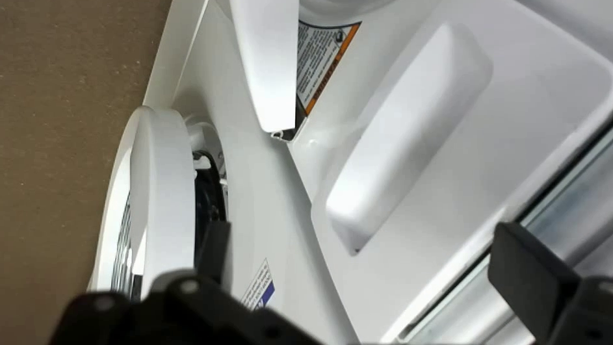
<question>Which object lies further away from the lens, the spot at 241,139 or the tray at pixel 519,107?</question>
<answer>The spot at 241,139</answer>
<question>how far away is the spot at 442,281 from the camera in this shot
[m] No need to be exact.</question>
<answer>0.18 m</answer>
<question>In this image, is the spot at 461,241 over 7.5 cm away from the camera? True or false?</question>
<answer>True</answer>
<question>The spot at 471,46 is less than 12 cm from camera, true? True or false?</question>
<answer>False</answer>
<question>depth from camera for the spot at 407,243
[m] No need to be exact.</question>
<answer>0.19 m</answer>
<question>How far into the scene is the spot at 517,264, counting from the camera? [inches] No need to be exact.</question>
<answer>6 in</answer>
